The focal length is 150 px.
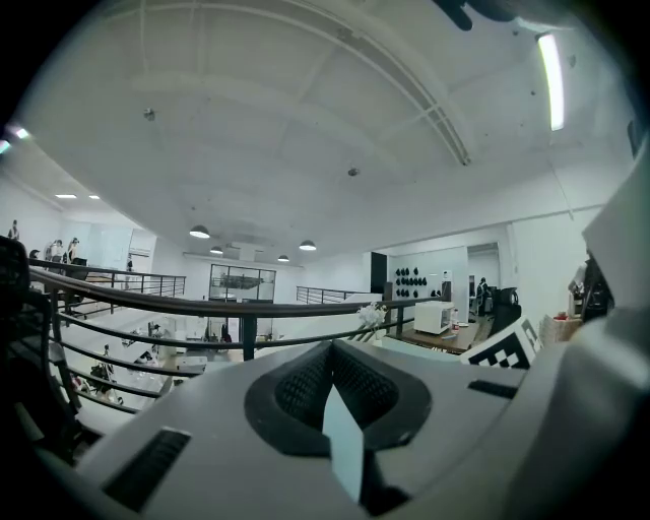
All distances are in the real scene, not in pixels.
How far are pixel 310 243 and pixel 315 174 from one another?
2.010m

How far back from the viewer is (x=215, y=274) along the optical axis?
6.190 meters

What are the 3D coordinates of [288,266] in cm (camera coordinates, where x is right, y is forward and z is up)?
(-185.7, 731.6, -23.9)

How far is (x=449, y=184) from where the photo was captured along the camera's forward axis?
2311 mm

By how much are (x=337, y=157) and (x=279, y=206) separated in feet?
7.768

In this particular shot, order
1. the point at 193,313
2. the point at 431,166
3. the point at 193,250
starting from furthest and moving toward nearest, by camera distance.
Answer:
the point at 193,250 > the point at 431,166 > the point at 193,313

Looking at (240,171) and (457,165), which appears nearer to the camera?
(457,165)

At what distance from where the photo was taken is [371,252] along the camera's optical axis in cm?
489.3

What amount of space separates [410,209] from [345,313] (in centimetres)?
297.8

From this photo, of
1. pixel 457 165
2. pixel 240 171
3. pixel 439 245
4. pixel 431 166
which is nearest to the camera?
pixel 457 165

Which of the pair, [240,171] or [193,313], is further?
[240,171]

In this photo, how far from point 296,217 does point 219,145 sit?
309.8 centimetres

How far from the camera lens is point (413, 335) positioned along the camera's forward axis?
4.171 feet

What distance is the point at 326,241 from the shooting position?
5.516m

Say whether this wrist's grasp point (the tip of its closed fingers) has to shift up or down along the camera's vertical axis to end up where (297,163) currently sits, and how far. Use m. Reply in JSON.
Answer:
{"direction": "up", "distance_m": 2.106}

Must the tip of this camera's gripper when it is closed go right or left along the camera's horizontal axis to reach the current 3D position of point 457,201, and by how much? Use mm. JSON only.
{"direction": "right", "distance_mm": 2387}

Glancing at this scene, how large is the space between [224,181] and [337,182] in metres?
2.779

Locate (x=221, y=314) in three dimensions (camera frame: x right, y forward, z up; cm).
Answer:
(-55.1, 68.9, -27.6)

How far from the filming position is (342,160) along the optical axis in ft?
9.067

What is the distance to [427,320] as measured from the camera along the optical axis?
1.253 metres

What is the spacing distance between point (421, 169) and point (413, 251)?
2683mm

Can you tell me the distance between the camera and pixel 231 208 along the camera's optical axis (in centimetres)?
424.7

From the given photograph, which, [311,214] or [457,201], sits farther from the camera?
[311,214]

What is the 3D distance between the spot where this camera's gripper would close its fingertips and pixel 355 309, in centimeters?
108.5

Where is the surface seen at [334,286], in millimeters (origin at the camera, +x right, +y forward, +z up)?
(289, 5889, -981)

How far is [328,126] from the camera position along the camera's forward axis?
6.624 ft

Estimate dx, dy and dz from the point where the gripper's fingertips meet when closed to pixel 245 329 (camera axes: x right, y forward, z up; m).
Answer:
(-0.457, 0.635, -0.320)
